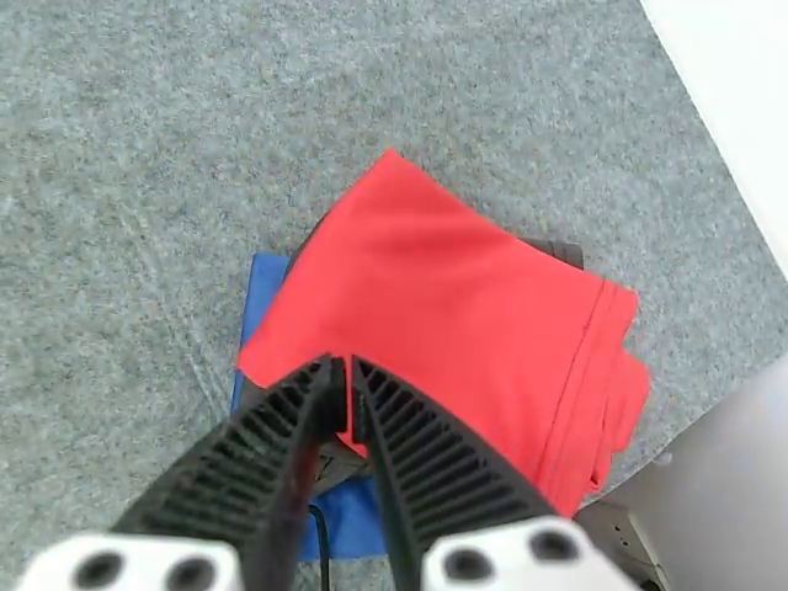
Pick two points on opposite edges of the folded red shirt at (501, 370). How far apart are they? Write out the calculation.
Real span ≈ 18.5 cm
Edge pixels: (300, 253), (627, 444)
Span in pixels = √((627 - 300)² + (444 - 253)²) = 379 px
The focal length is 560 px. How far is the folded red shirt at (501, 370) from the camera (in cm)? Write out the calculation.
Distance = focal length · real span / span in pixels = 560 · 18.5 / 379 = 27.3 cm
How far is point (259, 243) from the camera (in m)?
0.315
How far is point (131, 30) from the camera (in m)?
0.323
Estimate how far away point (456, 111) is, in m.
0.360
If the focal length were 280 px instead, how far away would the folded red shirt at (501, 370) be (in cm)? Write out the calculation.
Distance = focal length · real span / span in pixels = 280 · 18.5 / 379 = 13.7 cm
